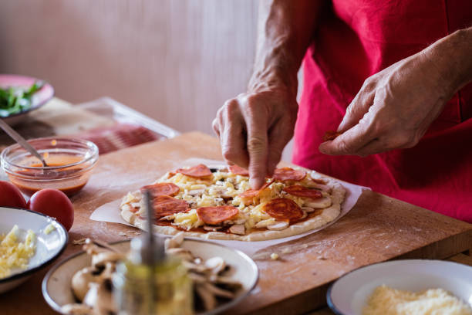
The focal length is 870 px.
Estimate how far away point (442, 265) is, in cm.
91.0
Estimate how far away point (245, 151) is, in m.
1.099
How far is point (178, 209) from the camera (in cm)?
110.2
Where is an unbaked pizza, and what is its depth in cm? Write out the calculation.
Pixel: (236, 203)
Opposite edges: (120, 204), (342, 200)
Span in pixels = √((342 − 120)² + (204 − 200)²) = 222 px
Actual span ≈ 28.6 cm
Distance = focal length × actual span / span in pixels = 870 × 28.6 / 222 = 112.1 cm
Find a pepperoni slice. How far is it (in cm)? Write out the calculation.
Pixel: (216, 214)
Opposite edges: (197, 215), (238, 211)
Span in pixels = √((238 − 197)² + (215 − 211)²) = 41 px
Actual span ≈ 5.2 cm
Distance = focal length × actual span / span in pixels = 870 × 5.2 / 41 = 110.3 cm
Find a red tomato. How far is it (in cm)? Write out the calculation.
Pixel: (53, 205)
Opposite edges: (33, 194), (73, 218)
Span in pixels = √((73 − 33)² + (218 − 194)²) = 47 px
Actual span ≈ 5.5 cm
Distance = focal length × actual span / span in pixels = 870 × 5.5 / 47 = 101.8 cm
